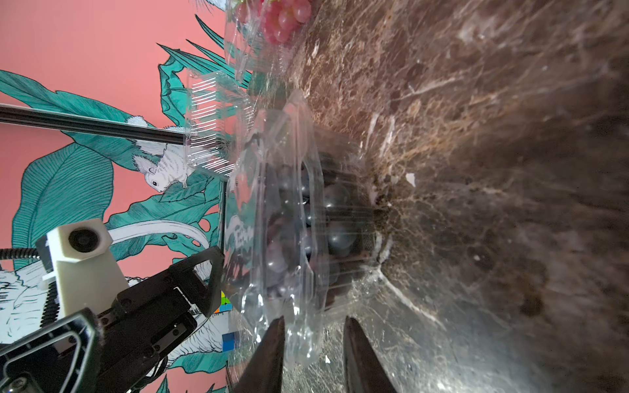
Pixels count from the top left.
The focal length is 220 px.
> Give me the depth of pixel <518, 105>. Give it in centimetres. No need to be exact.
From the viewpoint of this photo, pixel <518, 105> is 8 cm away.
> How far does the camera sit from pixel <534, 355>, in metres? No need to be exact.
From the lens, pixel <534, 355> is about 0.08 m away.
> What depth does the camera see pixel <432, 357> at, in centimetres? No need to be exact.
The camera sees pixel <432, 357> at a depth of 11 cm.
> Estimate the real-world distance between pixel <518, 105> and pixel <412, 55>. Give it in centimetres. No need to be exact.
The real-world distance between pixel <518, 105> and pixel <412, 55> is approximately 6 cm.
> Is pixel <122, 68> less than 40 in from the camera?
yes
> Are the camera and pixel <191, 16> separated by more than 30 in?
no
